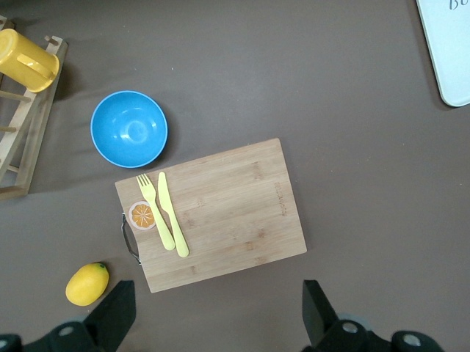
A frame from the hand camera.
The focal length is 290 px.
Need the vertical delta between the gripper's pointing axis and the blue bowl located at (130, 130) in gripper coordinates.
Should be 0.122 m up.
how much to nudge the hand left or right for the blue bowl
0.194 m left, approximately.
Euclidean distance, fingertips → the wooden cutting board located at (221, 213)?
0.397 m away.
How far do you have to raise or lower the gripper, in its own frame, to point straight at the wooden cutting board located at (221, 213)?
Shift 0.039 m down.
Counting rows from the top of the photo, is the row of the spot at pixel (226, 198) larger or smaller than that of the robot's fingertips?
The row number is smaller for the spot at pixel (226, 198).
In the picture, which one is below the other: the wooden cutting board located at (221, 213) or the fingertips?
In the picture, the fingertips are below the wooden cutting board located at (221, 213).
